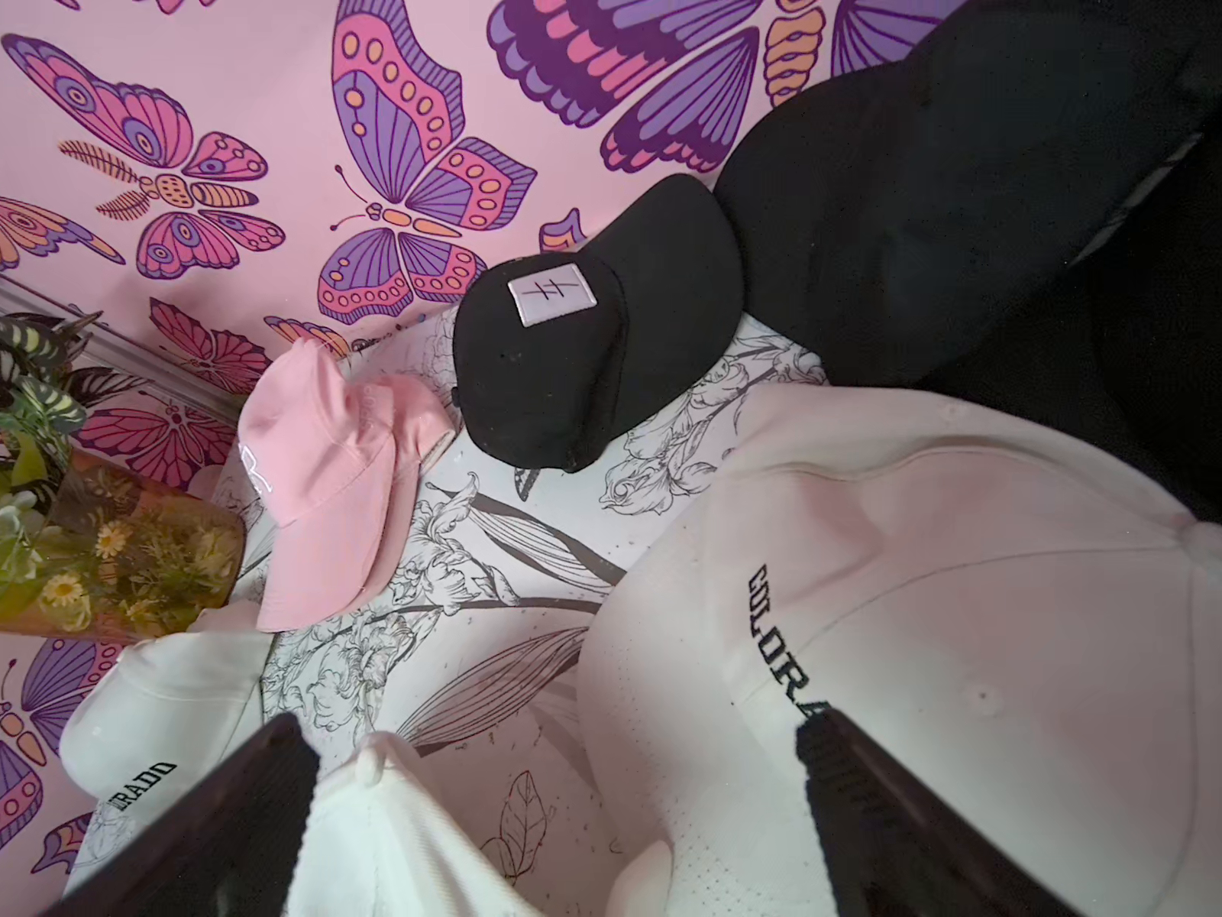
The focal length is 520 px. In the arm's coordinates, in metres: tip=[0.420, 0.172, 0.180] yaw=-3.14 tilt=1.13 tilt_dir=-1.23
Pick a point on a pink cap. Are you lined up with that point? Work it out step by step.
Pink cap: at (318, 453)
Going straight down, the gripper lands at: (777, 774)
Offset right in the image ≈ -0.269 m
Offset up in the image ≈ 0.192 m
Image right, in the arm's axes = (cos(yaw), sin(yaw)) = (cos(-3.14), sin(-3.14)) = (-1.000, -0.002)
Image up, in the arm's axes = (-sin(yaw), cos(yaw)) = (0.002, -1.000)
Move = offset right · image right + offset up · image up = -0.269 · (-1.000, -0.002) + 0.192 · (0.002, -1.000) = (0.269, -0.191) m
Target = tip + move = (0.420, 0.172) + (0.269, -0.191) = (0.689, -0.019) m
Length of the move = √(0.269² + (-0.191)²) = 0.330 m
Lined up (within 0.02 m)? 0.330 ≥ 0.02, so no
